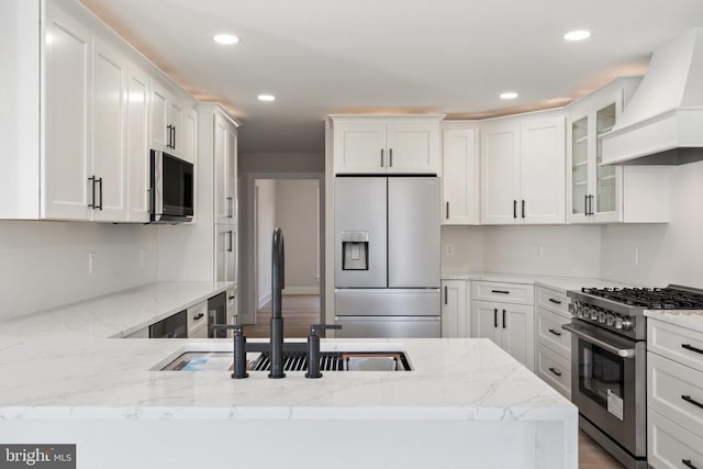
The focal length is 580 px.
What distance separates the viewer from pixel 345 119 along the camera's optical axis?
5059 millimetres

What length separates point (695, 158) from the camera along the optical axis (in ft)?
11.1

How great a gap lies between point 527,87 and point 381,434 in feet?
11.4

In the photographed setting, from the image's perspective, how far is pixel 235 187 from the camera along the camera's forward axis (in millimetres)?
5492

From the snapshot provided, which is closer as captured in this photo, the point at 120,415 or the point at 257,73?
the point at 120,415

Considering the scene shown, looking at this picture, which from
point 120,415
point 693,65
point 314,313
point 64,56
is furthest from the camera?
point 314,313

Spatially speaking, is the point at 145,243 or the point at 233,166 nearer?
the point at 145,243

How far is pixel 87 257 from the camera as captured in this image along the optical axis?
340 cm

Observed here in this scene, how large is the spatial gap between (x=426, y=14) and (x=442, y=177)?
257 cm

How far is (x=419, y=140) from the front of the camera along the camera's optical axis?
5.07 metres

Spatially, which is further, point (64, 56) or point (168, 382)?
point (64, 56)

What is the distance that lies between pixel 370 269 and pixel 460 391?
3540 mm

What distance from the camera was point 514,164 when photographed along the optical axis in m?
5.10

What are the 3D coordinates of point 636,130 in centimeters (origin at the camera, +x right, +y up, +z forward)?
(158, 58, 321)

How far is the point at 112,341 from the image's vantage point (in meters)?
2.07

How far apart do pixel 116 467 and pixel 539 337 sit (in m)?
3.76

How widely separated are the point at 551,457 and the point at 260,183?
8.39 metres

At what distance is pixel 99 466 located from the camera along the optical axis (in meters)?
1.45

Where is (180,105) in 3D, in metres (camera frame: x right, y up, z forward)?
(-1.22, 0.92, 4.15)

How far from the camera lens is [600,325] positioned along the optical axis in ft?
10.9

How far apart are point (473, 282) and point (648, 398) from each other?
7.67 feet

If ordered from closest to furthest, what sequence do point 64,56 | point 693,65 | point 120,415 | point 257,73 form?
point 120,415 → point 64,56 → point 693,65 → point 257,73

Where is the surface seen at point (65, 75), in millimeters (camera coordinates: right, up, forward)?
(-1194, 665, 2418)
